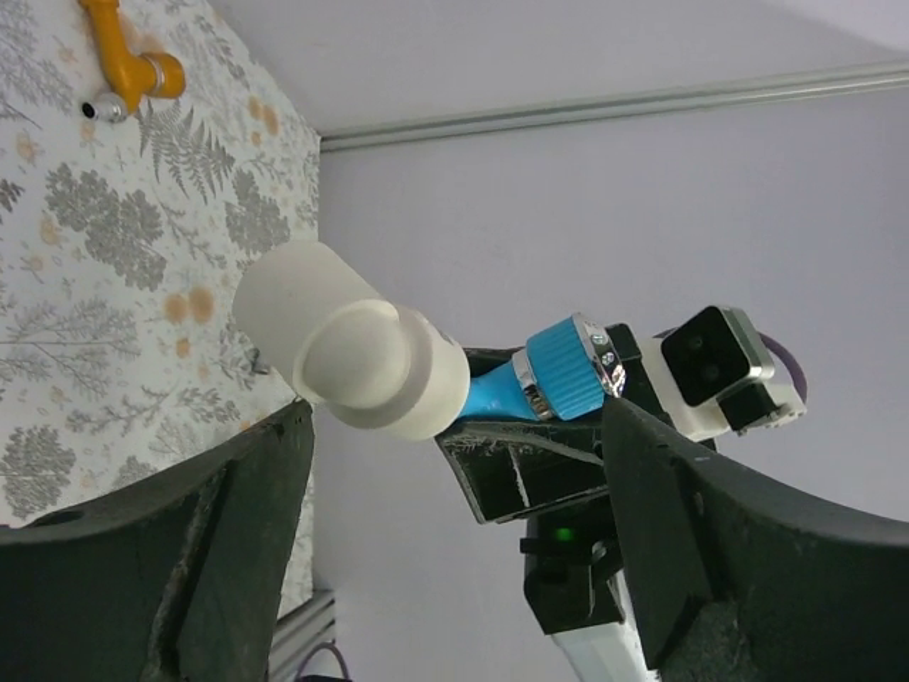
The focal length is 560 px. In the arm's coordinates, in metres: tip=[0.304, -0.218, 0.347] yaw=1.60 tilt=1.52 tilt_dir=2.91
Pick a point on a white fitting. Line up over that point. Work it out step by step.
White fitting: at (358, 354)
Where the gripper would land: left of the picture
Offset right in the picture ~ 0.005 m
Offset up in the picture ~ 0.023 m
Picture right, in the arm's axes = (cos(yaw), sin(yaw)) = (cos(1.60), sin(1.60)) = (-0.029, 1.000)
Picture up, in the arm's axes = (-sin(yaw), cos(yaw)) = (-1.000, -0.029)
Move = offset right * picture right + offset up * picture up = 0.005 * (-0.029, 1.000) + 0.023 * (-1.000, -0.029) = (-0.023, 0.004) m
New position = tip + move = (0.304, -0.218) + (-0.023, 0.004) = (0.281, -0.214) m
Length of the move = sqrt((-0.023)**2 + 0.004**2) = 0.023 m
Lined up already (within 0.02 m)? 0.023 >= 0.02, so no
